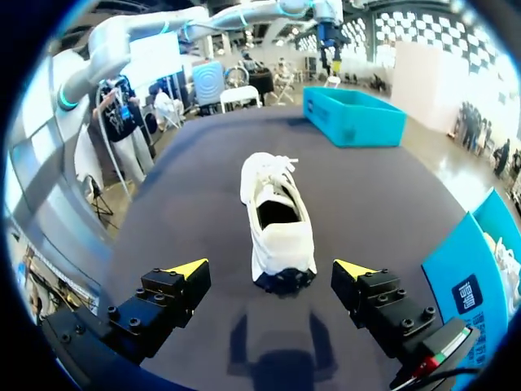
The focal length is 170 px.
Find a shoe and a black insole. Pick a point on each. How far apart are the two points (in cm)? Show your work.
Shoe: at (282, 260), depth ≈ 16.1 cm
Black insole: at (272, 212), depth ≈ 24.1 cm
Gap across the image ≈ 4.3 cm
Depth gap = 24.1 - 16.1 = 8.0 cm
Straight-line distance = sqrt(gap across the image^2 + depth gap^2) = sqrt(4.3^2 + 8.0^2) = 9.1 cm
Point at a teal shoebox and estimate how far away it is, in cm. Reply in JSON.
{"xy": [353, 118], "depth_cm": 42.5}
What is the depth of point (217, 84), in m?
2.454
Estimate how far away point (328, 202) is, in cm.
33.4
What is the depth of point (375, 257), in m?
0.238
